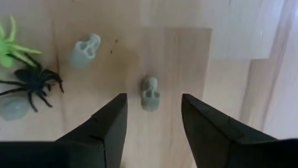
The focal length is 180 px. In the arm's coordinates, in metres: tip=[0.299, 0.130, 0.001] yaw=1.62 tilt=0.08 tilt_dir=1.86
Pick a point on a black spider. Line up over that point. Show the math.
Black spider: pixel (29, 82)
Where the gripper would land: (159, 104)
Offset right in the image ≈ -0.070 m
Offset up in the image ≈ 0.017 m
Image right, in the arm's axes = (cos(yaw), sin(yaw)) = (cos(1.62), sin(1.62)) = (-0.049, 0.999)
Image up, in the arm's axes = (-sin(yaw), cos(yaw)) = (-0.999, -0.049)
Move = offset right × image right + offset up × image up = -0.070 × (-0.049, 0.999) + 0.017 × (-0.999, -0.049) = (-0.014, -0.071) m
Target = tip + move = (0.299, 0.130) + (-0.014, -0.071) = (0.285, 0.059) m
Length of the move = √((-0.014)² + (-0.071)²) = 0.072 m
Lined up before the move (within 0.02 m)? 0.072 ≥ 0.02, so no
